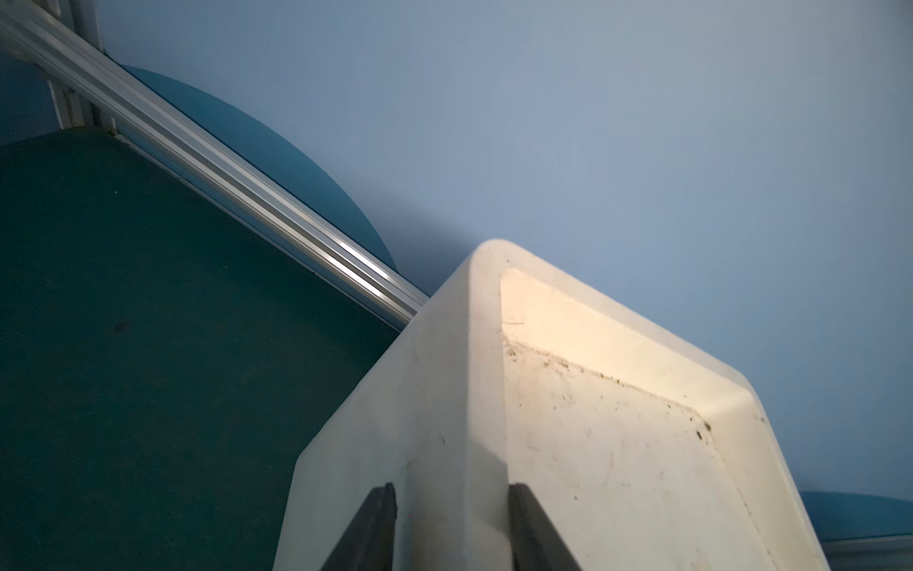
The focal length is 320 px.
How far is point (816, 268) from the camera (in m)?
0.27
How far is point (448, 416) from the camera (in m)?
0.10
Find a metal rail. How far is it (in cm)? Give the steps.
Position in the image: (115, 93)
Edges: (195, 175), (219, 142)
Apparent size = √((219 − 195)² + (175 − 142)²) = 41 px
Real size ≈ 3.8 cm
Distance = focal length × real size / apparent size = 320 × 3.8 / 41 = 29.7 cm
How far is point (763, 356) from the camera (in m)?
0.34
